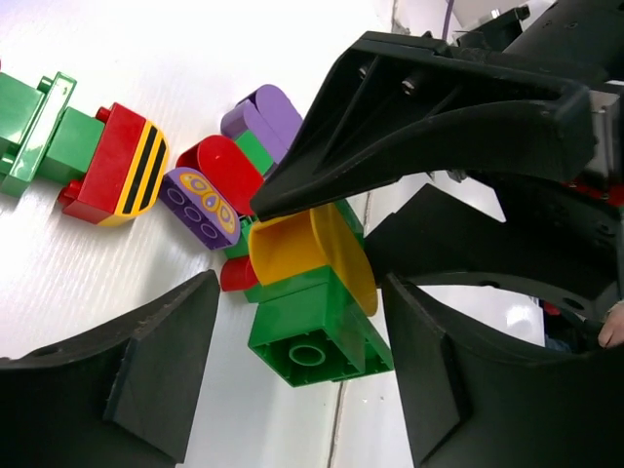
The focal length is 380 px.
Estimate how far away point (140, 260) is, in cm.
24.2
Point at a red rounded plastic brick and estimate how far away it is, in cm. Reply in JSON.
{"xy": [112, 161], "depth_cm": 21.0}
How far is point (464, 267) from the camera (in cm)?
16.4
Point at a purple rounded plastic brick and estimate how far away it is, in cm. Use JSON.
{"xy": [200, 207], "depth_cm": 24.4}
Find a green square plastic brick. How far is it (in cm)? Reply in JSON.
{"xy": [312, 336], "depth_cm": 13.7}
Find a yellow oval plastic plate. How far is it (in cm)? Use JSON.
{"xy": [303, 249], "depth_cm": 15.0}
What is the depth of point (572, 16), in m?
0.130
